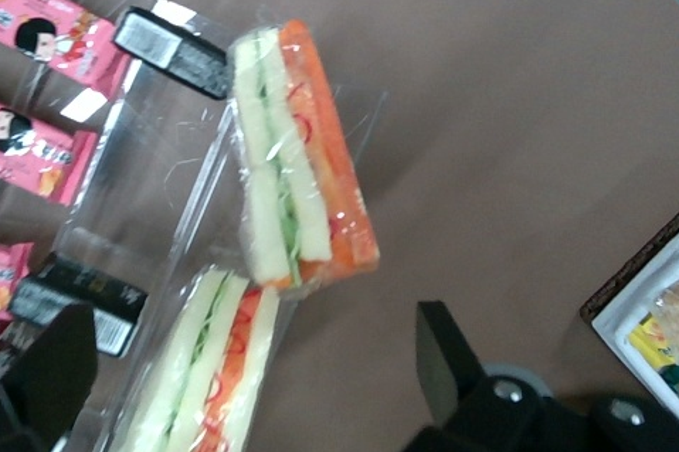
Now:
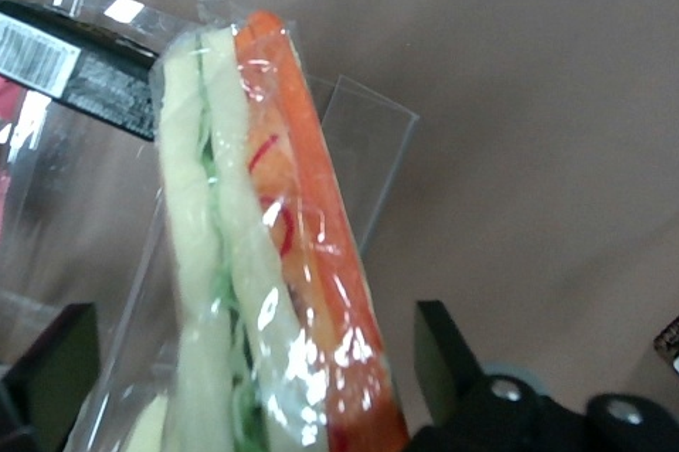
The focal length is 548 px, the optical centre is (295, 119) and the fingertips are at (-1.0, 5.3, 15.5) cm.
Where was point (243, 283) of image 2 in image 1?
[284, 153]
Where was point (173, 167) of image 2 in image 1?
[244, 98]
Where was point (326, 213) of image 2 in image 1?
[330, 123]
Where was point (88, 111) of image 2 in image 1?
[182, 78]
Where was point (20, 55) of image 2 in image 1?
[144, 41]
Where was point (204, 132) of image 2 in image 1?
[261, 82]
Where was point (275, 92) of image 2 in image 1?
[302, 63]
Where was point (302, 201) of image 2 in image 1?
[317, 117]
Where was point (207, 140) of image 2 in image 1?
[263, 86]
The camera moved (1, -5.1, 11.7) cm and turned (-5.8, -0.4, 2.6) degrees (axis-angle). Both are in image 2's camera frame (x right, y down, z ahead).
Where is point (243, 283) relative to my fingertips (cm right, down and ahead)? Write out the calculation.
Match in image 1: (284, 153)
Lens distortion: small
Corrected for the turn = (284, 153) rotated by (5.8, 0.4, -2.6) degrees = (288, 98)
Shift in y = 98 − 283 = -185 px
Pixels from centre = 98 − 119 = -21 px
Depth = (focal length × move down − pixels from centre × move ahead) ÷ shift = (548 × (-5.1) − (-21) × 11.7) ÷ (-185) = (-2794.8 − (-245.7)) ÷ (-185) = -2549.1 ÷ (-185) = 13.8 cm
Right of the camera = (x − centre x) × depth ÷ focal length = (243 − 295) × 13.8 ÷ 548 = -1.3 cm
Down from the camera = (y − centre y) × depth ÷ focal length = (283 − 119) × 13.8 ÷ 548 = 4.1 cm
Offset = (right, down, depth) − fingertips = (-1.3, 4.1, 13.8) − (-1.0, 5.3, 15.5) = (-0.3, -1.2, -1.7) cm
Between the fingers? maybe
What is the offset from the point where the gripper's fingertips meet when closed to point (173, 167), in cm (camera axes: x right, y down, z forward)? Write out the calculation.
Match in image 1: (244, 98)
Lens distortion: small
Corrected for the turn = (244, 98) rotated by (5.8, 0.4, -2.6) degrees = (245, 44)
Shift in y = 44 − 167 = -123 px
Pixels from centre = 44 − 119 = -75 px
Depth = (focal length × move down − pixels from centre × move ahead) ÷ shift = (548 × (-5.1) − (-75) × 11.7) ÷ (-123) = (-2794.8 − (-877.5)) ÷ (-123) = -1917.3 ÷ (-123) = 15.6 cm
Right of the camera = (x − centre x) × depth ÷ focal length = (173 − 295) × 15.6 ÷ 548 = -3.5 cm
Down from the camera = (y − centre y) × depth ÷ focal length = (167 − 119) × 15.6 ÷ 548 = 1.4 cm
Offset = (right, down, depth) − fingertips = (-3.5, 1.4, 15.6) − (-1.0, 5.3, 15.5) = (-2.5, -3.9, 0.1) cm
Between the fingers? no
